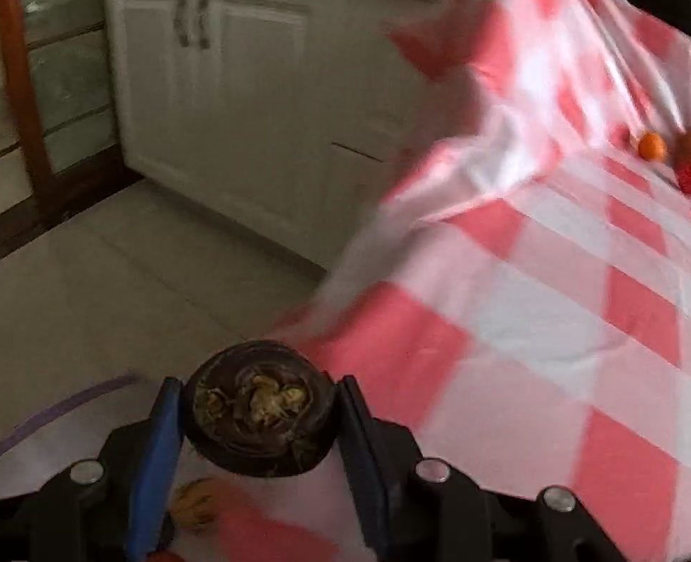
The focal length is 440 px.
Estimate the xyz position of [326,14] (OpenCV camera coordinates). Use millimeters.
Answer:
(-14, -474, 678)

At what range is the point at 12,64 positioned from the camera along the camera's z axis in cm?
86.3

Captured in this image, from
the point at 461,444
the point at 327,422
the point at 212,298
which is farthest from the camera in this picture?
the point at 212,298

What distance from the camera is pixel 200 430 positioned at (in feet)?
0.333

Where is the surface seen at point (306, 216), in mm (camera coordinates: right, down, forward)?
(-89, -149, 997)

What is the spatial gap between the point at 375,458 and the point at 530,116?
9.88 inches

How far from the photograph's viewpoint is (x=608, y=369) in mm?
166

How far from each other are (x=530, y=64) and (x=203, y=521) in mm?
391

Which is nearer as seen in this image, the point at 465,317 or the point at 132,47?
the point at 465,317

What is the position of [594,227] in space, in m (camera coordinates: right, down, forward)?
(0.167, -0.034, 0.254)

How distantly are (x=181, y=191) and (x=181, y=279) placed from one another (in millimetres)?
294

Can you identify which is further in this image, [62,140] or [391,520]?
[62,140]

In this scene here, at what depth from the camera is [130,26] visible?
0.925m

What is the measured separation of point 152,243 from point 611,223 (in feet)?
3.877

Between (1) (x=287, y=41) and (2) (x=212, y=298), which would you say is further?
(2) (x=212, y=298)

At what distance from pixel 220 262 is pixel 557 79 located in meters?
1.006

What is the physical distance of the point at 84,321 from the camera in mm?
934

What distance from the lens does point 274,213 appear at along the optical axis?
3.444ft

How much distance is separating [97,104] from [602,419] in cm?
155.0

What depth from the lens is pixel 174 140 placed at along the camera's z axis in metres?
1.102

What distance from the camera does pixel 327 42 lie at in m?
0.718

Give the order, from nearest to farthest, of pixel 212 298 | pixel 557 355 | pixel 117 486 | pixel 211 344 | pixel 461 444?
pixel 117 486, pixel 461 444, pixel 557 355, pixel 211 344, pixel 212 298

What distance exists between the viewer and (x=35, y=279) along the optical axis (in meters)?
0.998
